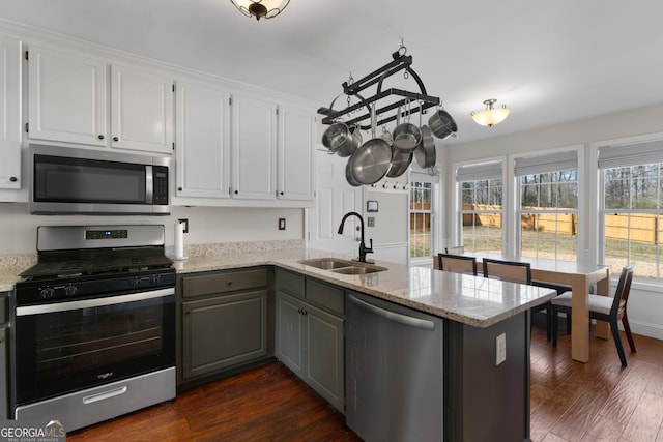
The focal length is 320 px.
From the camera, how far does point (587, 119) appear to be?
12.8ft

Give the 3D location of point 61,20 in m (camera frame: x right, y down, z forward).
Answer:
(-1.64, -1.22, 1.93)

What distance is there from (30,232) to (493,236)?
539 cm

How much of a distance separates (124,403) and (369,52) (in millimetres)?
2847

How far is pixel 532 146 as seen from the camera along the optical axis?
442 cm

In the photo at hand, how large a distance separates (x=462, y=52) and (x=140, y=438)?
3268 mm

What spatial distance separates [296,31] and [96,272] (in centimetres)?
196

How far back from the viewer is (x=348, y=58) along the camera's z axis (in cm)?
240

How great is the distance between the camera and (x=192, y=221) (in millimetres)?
2865

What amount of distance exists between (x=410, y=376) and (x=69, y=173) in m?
2.42

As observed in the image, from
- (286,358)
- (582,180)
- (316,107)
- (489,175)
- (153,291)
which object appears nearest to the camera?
(153,291)

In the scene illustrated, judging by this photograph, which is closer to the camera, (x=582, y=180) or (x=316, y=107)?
(x=316, y=107)

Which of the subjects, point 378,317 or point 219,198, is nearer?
point 378,317

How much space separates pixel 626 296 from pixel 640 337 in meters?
0.96

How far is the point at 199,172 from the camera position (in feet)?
8.57

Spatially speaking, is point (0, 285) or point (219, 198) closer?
point (0, 285)

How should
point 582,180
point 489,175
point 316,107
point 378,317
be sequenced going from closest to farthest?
point 378,317 → point 316,107 → point 582,180 → point 489,175

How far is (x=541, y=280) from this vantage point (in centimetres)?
309

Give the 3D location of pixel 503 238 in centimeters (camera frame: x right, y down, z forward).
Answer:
(258, 26, 477)

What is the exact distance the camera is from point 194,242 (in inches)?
113

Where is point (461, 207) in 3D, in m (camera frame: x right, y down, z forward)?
(2.21, -0.23, 5.43)

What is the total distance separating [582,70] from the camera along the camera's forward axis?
8.70 ft

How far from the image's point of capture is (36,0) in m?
1.75
